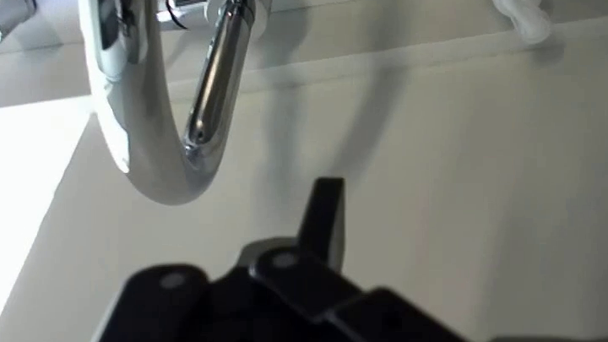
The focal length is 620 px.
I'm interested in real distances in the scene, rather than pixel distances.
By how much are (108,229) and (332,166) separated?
6.98 inches

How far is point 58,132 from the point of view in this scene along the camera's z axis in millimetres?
642

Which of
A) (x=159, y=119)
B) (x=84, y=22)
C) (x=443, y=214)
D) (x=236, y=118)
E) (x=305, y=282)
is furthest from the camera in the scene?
(x=236, y=118)

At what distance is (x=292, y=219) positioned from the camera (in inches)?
18.55

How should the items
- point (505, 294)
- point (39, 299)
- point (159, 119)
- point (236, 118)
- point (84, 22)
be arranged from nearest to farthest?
point (84, 22) → point (159, 119) → point (505, 294) → point (39, 299) → point (236, 118)

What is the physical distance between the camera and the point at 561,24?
0.54 m

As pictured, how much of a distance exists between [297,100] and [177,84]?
11.3 cm

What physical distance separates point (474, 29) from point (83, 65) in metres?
0.39

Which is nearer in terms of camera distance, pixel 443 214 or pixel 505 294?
pixel 505 294

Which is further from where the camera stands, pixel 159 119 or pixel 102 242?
pixel 102 242

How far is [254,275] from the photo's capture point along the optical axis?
0.379 ft

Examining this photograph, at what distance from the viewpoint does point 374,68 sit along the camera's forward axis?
0.58 meters

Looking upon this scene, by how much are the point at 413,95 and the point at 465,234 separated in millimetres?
167

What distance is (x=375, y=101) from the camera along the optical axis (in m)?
0.55

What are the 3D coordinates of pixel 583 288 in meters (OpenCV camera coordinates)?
(0.170, 0.072, 0.364)

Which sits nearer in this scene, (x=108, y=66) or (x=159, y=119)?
(x=108, y=66)

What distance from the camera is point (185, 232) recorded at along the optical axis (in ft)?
1.60

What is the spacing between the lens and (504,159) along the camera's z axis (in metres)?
0.46

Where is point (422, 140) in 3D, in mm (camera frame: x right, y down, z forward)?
(97, -25, 498)

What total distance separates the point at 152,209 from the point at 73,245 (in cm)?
6.1

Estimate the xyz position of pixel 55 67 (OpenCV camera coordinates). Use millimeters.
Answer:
(-246, -105, 659)

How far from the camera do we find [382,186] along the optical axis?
18.63 inches

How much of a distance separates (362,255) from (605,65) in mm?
283
